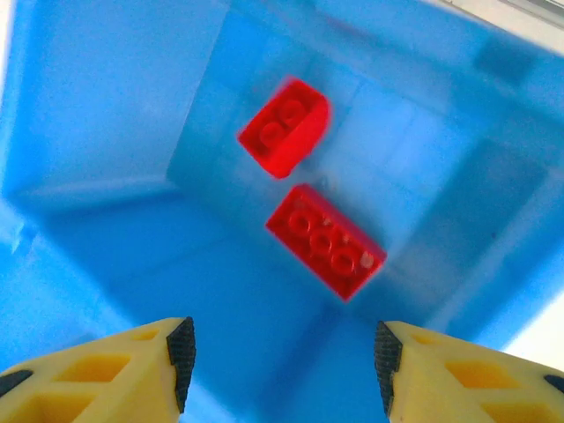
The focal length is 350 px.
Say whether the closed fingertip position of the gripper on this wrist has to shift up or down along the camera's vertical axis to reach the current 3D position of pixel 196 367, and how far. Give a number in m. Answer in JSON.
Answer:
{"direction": "down", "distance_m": 0.027}

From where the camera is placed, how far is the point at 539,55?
73 millimetres

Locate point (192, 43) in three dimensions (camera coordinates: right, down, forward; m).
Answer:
(-0.053, -0.101, 0.208)

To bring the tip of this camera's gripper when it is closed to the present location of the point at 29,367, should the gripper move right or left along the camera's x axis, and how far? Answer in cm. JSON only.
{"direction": "left", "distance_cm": 4.8}

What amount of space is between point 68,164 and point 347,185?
0.154 meters

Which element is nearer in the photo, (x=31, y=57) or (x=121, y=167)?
(x=31, y=57)

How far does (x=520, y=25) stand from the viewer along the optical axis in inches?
6.47

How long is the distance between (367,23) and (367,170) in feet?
0.368

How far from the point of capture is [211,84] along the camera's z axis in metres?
0.229

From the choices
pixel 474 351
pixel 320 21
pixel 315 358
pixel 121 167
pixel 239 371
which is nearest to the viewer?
pixel 474 351

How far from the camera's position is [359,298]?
0.210 m

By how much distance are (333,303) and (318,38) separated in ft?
0.517

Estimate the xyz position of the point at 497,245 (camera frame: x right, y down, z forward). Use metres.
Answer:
(0.111, 0.017, 0.175)

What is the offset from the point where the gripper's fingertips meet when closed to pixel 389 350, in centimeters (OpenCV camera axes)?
(2.5, 0.0, -1.1)

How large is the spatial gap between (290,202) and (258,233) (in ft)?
0.139

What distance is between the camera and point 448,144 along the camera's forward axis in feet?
0.580

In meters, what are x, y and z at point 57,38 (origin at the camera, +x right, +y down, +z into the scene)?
(-0.096, -0.075, 0.148)

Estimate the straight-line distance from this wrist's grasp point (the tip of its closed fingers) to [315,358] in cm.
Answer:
8.4

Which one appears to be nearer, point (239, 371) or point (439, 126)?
point (239, 371)

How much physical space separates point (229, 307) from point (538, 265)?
13.2 cm

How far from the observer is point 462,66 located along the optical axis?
8.2cm

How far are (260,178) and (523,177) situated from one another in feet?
0.472

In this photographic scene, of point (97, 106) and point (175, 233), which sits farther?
point (175, 233)

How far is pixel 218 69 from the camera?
22.5 centimetres

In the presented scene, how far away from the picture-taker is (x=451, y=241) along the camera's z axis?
0.604 ft

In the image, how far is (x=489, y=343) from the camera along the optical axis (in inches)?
5.39

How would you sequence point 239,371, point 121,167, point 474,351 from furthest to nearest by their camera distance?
point 121,167 → point 239,371 → point 474,351
